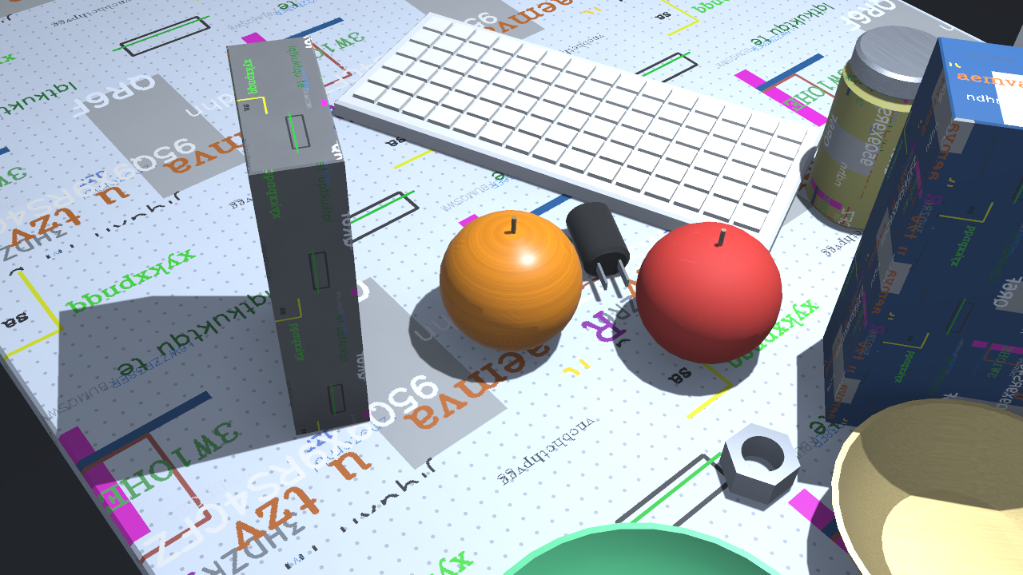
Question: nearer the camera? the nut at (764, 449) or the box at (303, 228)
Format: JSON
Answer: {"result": "box"}

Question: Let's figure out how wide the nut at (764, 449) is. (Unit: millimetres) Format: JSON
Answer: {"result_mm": 36}

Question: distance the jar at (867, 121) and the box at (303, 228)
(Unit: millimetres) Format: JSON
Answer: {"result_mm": 336}

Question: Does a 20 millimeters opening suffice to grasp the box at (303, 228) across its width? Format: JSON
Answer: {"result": false}

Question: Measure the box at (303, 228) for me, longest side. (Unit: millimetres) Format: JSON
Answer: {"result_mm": 190}

